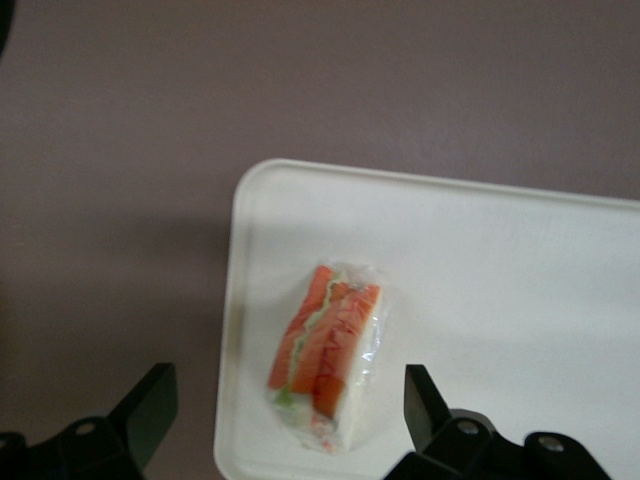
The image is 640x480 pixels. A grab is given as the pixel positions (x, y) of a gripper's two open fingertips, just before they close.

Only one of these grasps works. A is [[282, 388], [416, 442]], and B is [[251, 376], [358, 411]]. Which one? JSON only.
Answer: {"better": "B", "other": "finger_hits_object"}

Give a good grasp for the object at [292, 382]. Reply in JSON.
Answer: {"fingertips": [[251, 371], [373, 367]]}

